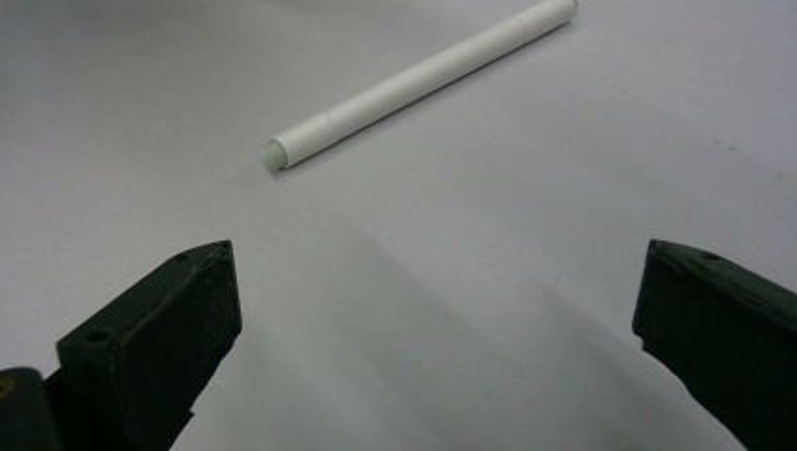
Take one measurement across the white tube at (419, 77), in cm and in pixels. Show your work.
Real span ≈ 1.2 cm
Edges: (413, 65), (427, 92)
Span in the image = √((427 - 413)² + (92 - 65)²) = 30 px
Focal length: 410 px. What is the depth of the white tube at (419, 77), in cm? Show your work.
Depth = focal length · real span / span in the image = 410 · 1.2 / 30 = 16.4 cm
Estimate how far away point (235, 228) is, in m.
0.149
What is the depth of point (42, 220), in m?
0.162
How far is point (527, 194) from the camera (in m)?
0.141
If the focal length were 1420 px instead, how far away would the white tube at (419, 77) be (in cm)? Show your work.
Depth = focal length · real span / span in the image = 1420 · 1.2 / 30 = 56.8 cm
